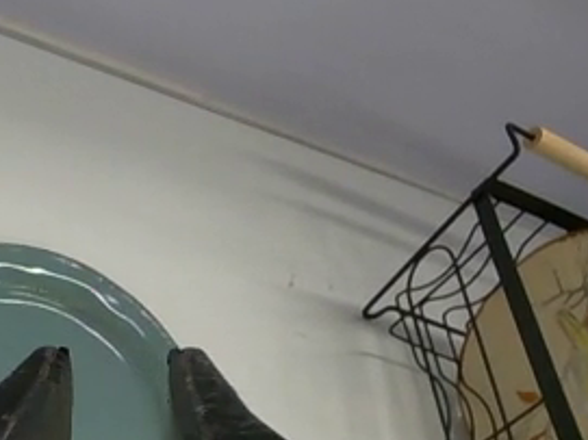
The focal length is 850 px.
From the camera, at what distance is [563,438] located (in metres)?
0.53

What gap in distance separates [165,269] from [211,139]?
0.19 meters

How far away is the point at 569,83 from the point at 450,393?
1.193 ft

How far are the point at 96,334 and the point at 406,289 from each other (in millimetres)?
347

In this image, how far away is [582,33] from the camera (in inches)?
34.10

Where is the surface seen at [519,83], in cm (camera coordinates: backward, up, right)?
(-89.5, 13.3, 21.8)

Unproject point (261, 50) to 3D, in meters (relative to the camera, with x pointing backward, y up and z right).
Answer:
(-0.791, 0.154, -0.032)

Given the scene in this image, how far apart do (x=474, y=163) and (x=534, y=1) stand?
20.0 centimetres

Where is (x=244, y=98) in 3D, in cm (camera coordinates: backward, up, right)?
(-82.6, 11.6, -5.0)

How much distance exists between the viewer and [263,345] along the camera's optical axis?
619mm

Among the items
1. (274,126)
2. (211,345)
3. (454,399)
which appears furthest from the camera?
(274,126)

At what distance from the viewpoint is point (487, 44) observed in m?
0.85

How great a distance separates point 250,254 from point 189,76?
0.666 ft

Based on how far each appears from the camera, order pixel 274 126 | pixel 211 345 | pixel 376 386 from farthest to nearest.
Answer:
pixel 274 126 → pixel 376 386 → pixel 211 345

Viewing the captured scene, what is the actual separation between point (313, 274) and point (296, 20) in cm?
23.0

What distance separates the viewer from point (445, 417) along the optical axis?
69.4 cm

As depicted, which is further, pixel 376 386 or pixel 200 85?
pixel 200 85

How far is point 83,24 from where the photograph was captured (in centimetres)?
72.2

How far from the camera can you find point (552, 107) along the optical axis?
0.93 metres

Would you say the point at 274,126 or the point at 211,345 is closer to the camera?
the point at 211,345

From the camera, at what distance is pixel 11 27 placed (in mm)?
689

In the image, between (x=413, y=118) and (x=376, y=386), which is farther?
(x=413, y=118)

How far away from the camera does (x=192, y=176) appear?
701mm
